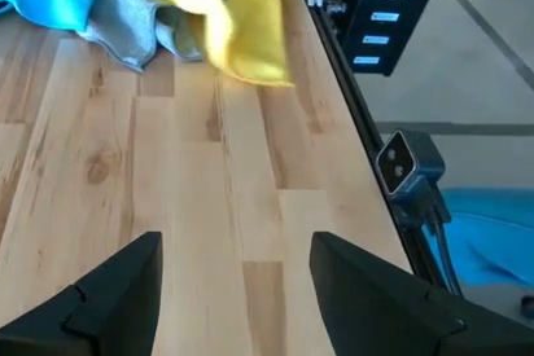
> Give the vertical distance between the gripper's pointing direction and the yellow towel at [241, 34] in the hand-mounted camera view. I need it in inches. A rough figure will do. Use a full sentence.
In end-effector coordinates, the vertical delta from the gripper's pointing axis to the yellow towel at [241, 34] is 2 inches up.
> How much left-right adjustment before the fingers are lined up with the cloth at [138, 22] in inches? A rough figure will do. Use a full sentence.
To line the gripper up with the cloth at [138, 22], it needs to move 3 inches left.
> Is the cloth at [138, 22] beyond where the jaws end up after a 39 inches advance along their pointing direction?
no
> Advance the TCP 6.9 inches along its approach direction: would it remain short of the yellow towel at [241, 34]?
yes
